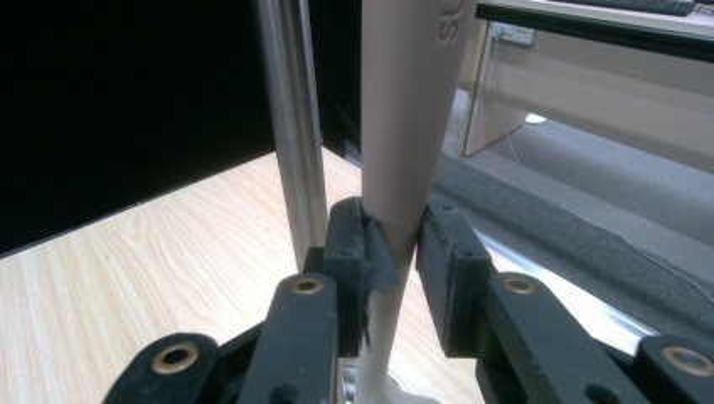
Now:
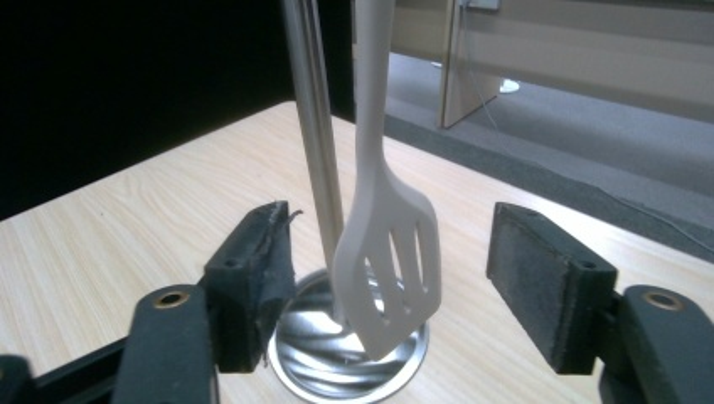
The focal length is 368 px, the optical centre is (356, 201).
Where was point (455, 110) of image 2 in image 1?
[478, 138]
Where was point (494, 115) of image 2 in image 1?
[517, 146]
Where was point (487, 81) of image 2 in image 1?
[513, 112]
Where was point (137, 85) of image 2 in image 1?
[159, 112]
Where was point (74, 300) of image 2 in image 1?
[67, 361]
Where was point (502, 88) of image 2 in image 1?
[528, 118]
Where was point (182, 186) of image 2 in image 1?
[190, 232]
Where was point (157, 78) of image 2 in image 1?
[179, 106]
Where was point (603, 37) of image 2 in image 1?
[639, 85]
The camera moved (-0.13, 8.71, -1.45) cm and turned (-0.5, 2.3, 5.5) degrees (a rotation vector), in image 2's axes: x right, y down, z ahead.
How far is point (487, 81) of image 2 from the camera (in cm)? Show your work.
In image 1: (513, 112)
Lens distortion: small
With the camera's turn undone = (513, 112) rotated by (0.5, -2.3, -5.5) degrees = (487, 96)
Parallax in y = 96 - 81 = 15 px
Pixels from centre = 96 - 201 = -105 px
Depth = (focal length * move down - pixels from centre * move ahead) / parallax = (368 * 8.71 - (-105) * (-1.45)) / 15 = (3205.28 - 152.25) / 15 = 3053.03 / 15 = 203.5 cm
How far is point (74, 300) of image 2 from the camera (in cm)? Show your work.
In image 1: (67, 361)
Lens distortion: small
With the camera's turn undone = (67, 361) rotated by (0.5, -2.3, -5.5) degrees = (61, 391)
Parallax in y = 391 - 300 = 91 px
Pixels from centre = 391 - 201 = 190 px
Depth = (focal length * move down - pixels from centre * move ahead) / parallax = (368 * 8.71 - 190 * (-1.45)) / 91 = (3205.28 - (-275.5)) / 91 = 3480.78 / 91 = 38.3 cm
